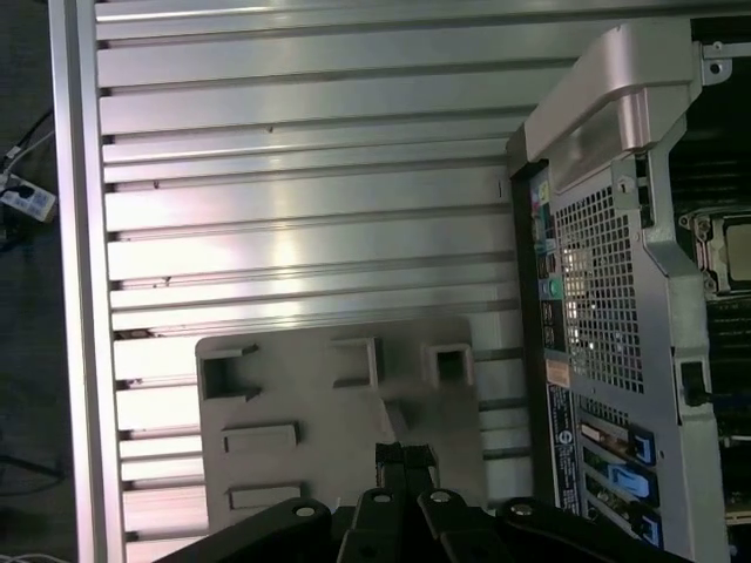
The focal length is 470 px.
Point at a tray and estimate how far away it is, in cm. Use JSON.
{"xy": [316, 399], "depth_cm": 36.2}
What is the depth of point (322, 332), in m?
0.365
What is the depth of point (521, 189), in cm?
36.0
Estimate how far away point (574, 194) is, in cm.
29.0
